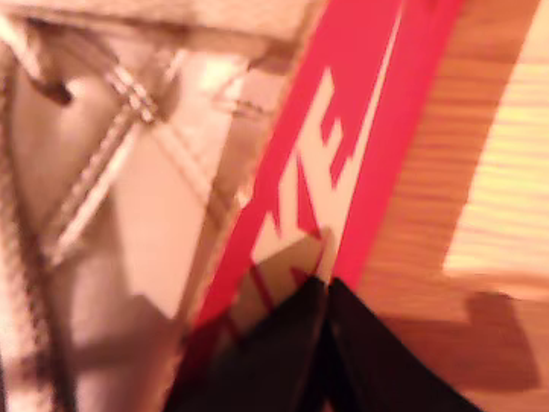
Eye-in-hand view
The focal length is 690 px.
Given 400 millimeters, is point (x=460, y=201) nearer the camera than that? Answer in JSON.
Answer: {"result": true}
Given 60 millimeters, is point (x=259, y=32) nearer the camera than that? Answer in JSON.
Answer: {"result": false}
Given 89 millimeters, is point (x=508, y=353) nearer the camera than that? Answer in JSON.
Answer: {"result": false}
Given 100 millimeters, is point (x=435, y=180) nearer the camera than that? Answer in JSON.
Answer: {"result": false}
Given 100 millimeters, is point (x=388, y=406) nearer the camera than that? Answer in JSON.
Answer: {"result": true}
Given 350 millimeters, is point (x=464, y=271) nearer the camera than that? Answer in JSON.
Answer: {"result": true}
